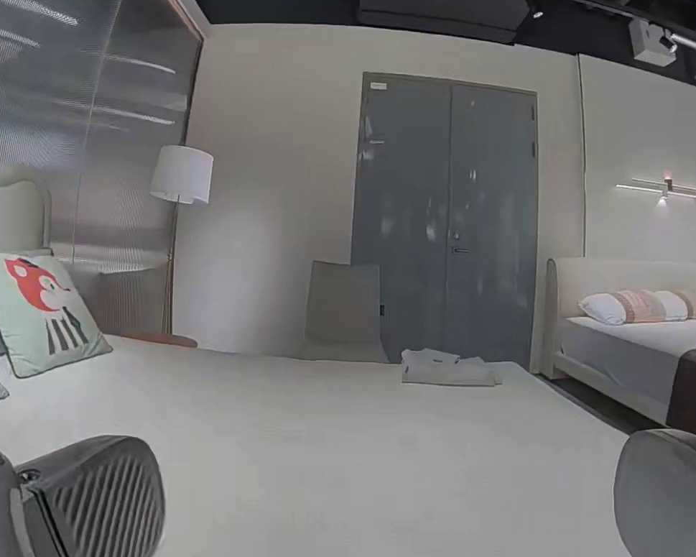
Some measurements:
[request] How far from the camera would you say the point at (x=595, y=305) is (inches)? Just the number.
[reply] 99.6
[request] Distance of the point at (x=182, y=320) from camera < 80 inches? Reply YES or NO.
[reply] NO.
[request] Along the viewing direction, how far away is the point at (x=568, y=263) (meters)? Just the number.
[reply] 2.801
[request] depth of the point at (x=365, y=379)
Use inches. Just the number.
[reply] 48.3
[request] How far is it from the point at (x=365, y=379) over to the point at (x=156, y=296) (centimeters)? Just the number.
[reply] 206.8
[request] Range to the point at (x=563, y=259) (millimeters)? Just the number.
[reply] 2825
